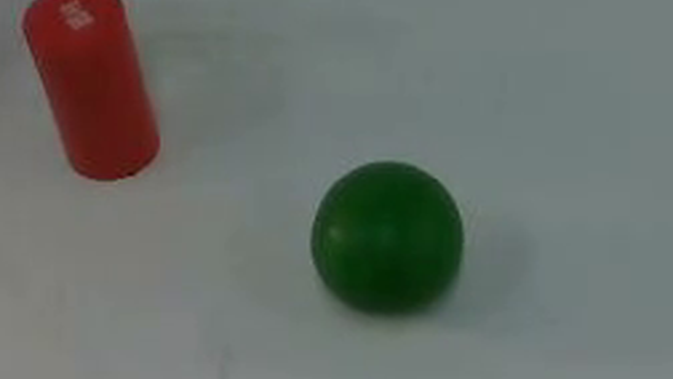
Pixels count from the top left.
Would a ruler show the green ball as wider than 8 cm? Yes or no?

No

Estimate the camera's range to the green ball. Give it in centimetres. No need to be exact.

45

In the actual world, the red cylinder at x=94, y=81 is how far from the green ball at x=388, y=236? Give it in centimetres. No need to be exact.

10

